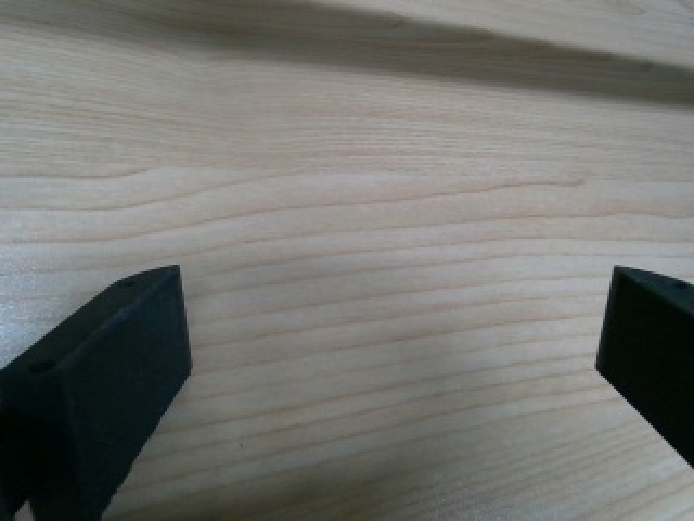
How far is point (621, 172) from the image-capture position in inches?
10.21

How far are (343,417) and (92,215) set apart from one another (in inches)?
4.08

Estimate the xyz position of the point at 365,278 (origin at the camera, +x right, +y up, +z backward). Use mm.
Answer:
(7, -7, -172)

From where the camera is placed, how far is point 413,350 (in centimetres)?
16.2

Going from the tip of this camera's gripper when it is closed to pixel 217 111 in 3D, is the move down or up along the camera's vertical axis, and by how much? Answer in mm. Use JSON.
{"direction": "up", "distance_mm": 68}

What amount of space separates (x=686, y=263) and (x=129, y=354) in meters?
0.259

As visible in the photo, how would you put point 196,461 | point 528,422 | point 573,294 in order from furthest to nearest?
point 573,294, point 528,422, point 196,461

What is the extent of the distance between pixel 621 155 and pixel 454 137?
0.371ft

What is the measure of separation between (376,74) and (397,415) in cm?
16.7

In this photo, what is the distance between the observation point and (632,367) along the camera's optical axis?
0.298 feet

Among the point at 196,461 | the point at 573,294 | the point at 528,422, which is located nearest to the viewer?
the point at 196,461

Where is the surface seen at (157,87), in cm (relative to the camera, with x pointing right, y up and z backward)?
(-7.7, 7.0, -18.9)

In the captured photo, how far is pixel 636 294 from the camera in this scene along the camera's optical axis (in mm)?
89

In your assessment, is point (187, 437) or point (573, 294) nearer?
point (187, 437)

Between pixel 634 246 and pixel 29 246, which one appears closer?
pixel 29 246

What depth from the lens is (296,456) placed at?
0.440 ft

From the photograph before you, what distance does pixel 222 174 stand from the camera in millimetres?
177

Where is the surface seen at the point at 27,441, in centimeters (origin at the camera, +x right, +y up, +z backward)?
(-4.5, -2.5, -6.5)

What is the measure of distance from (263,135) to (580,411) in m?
0.160

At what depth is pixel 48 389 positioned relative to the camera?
6.3 cm

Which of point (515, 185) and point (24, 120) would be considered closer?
point (24, 120)

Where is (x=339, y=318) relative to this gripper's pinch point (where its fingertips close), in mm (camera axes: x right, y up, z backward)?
(-12, -12, -47)

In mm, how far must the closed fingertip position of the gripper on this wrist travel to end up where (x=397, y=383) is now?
53

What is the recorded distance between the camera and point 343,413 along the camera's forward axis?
0.474 ft

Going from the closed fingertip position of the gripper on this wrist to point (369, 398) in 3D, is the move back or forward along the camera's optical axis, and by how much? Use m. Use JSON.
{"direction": "forward", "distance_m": 0.036}

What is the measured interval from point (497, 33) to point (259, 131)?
0.194 meters

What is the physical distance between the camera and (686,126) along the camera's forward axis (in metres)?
0.314
